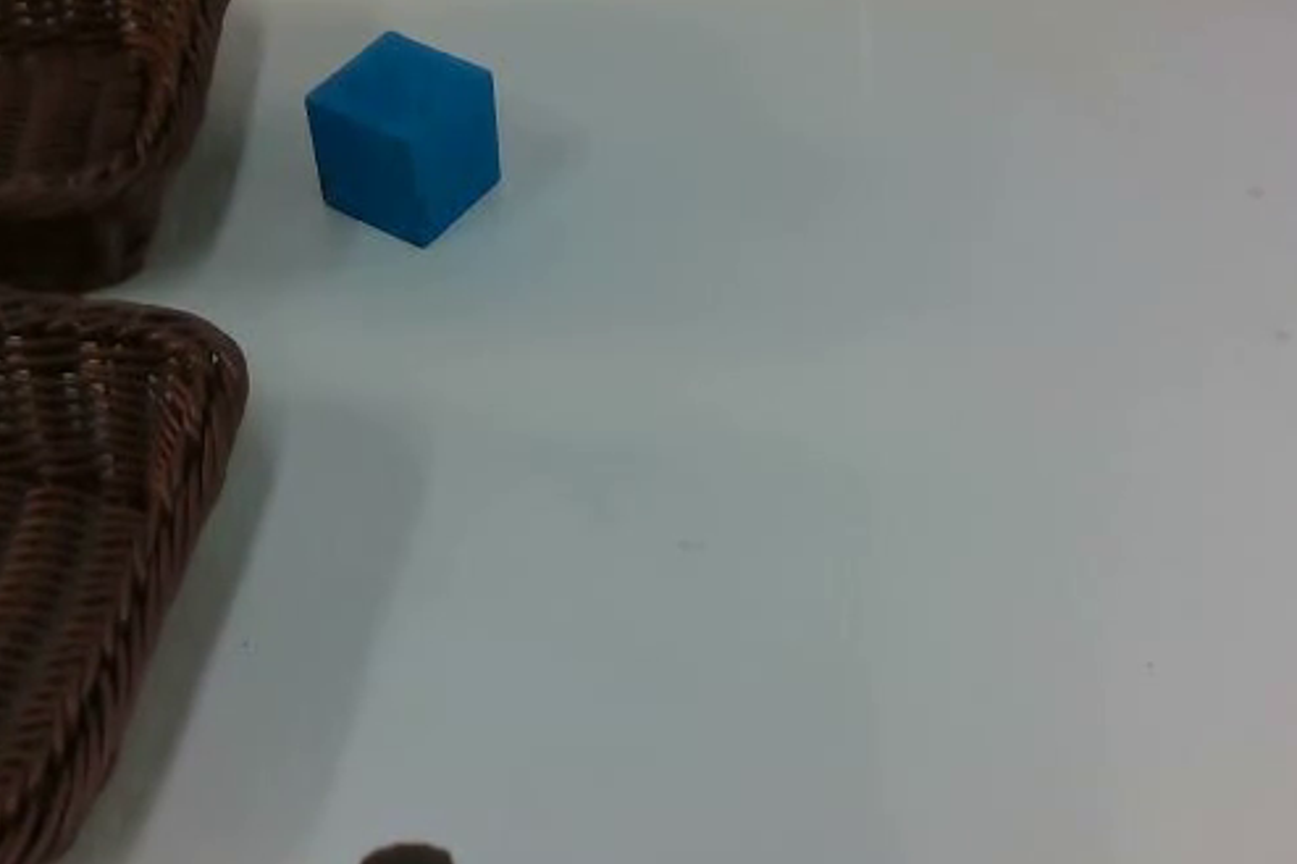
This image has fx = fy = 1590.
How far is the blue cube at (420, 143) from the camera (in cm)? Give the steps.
True span ≈ 7.7 cm
Edge pixels: (311, 95), (498, 178)
Apparent span = sqrt((498 - 311)^2 + (178 - 95)^2) = 205 px
Distance from the camera = focal length * true span / apparent span = 1590 * 7.7 / 205 = 59.7 cm
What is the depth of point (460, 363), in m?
0.547
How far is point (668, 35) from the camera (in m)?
0.665
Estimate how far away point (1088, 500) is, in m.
0.493
